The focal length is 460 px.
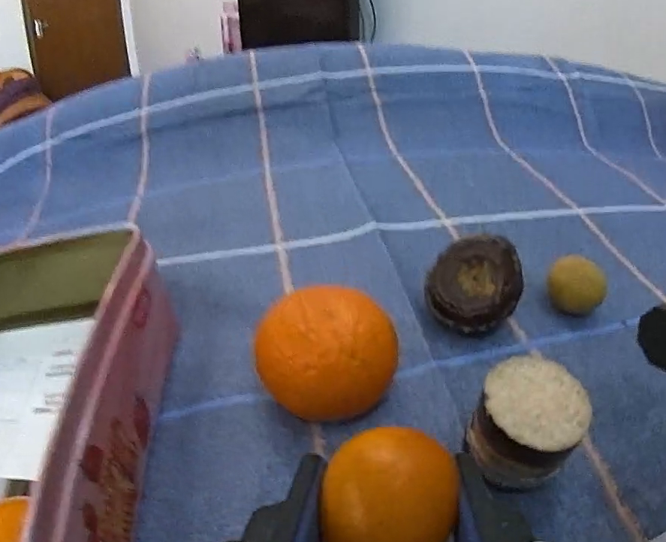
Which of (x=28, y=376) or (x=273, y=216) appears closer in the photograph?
(x=28, y=376)

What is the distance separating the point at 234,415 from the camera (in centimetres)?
15.1

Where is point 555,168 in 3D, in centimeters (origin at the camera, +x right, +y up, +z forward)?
(15.9, 8.1, 30.4)

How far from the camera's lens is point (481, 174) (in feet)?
0.950

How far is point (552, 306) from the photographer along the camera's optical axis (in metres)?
0.188

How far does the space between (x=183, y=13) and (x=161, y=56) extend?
25.38 inches

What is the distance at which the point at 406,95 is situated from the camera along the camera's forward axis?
0.342 m

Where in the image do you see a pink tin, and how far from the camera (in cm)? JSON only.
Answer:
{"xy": [131, 364], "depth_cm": 13.9}

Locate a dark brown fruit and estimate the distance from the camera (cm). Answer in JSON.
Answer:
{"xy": [474, 295], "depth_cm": 16.9}

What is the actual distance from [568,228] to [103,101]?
356mm

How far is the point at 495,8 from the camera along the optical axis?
1133 millimetres

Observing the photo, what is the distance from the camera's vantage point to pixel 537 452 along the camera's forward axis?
0.344ft

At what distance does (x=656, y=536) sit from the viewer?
3.91 inches

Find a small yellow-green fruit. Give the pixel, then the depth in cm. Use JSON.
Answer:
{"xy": [577, 286], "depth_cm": 17.4}

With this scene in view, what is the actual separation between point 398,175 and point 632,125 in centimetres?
26.1

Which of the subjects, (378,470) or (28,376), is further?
(28,376)

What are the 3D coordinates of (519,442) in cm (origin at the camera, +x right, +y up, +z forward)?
(4.8, -4.4, 10.6)

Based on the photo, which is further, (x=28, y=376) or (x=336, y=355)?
(x=28, y=376)

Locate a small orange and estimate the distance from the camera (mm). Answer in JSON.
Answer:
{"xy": [386, 515], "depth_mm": 86}

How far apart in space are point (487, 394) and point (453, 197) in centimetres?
16.9

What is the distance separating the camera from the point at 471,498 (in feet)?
0.286
